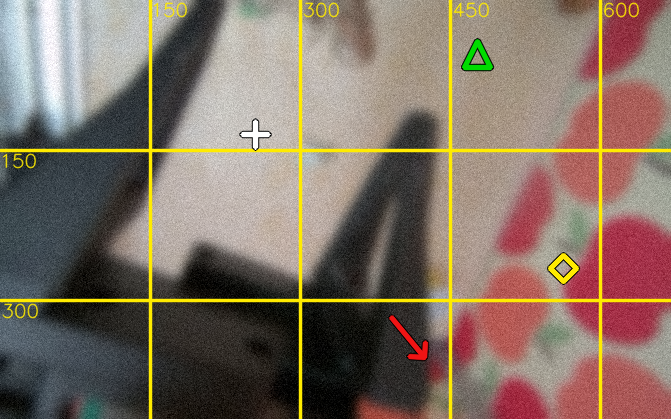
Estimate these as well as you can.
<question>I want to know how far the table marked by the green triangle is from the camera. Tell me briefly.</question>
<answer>About 0.509 m.</answer>
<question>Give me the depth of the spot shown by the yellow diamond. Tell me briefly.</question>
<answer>Maybe 0.638 m.</answer>
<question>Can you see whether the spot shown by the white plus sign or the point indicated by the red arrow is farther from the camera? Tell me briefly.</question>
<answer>My answer is the spot shown by the white plus sign.</answer>
